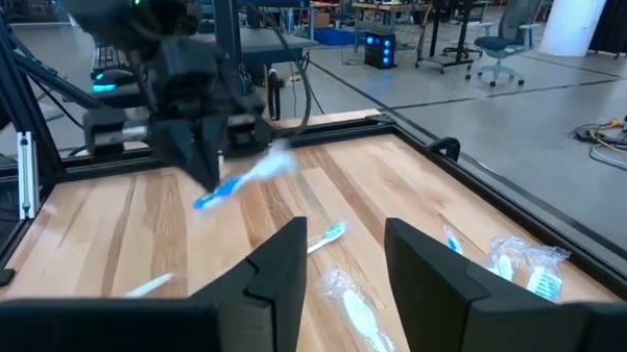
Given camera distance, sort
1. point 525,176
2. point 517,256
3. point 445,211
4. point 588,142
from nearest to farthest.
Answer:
point 517,256 < point 445,211 < point 525,176 < point 588,142

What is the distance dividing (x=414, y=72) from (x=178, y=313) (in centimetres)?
522.9

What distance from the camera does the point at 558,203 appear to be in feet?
6.89

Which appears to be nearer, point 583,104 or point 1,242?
point 1,242

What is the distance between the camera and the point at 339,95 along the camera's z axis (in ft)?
12.81

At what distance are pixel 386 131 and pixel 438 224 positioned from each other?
0.36 m

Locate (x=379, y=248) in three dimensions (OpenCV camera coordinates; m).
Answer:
(0.093, 0.103, 0.484)

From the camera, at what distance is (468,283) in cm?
6.4

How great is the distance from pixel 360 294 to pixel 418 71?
4.99m

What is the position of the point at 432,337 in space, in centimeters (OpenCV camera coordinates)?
(2.5, 3.5, 7.3)

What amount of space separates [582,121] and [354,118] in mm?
3456

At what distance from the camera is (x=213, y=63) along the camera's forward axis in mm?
328

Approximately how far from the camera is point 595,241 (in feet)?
5.89

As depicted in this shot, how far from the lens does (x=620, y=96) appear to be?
3875 mm

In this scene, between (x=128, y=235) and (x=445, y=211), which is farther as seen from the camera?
(x=445, y=211)

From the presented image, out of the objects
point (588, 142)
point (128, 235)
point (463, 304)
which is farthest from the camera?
point (588, 142)

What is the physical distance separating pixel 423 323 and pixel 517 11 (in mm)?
4890

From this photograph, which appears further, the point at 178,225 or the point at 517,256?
the point at 178,225

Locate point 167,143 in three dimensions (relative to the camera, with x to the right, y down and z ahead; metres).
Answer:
(-0.143, -0.032, 0.330)

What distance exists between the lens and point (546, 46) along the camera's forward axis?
17.624 feet

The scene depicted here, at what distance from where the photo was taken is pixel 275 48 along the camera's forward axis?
113.7 centimetres

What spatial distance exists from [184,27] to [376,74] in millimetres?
4635

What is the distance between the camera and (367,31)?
200.45 inches
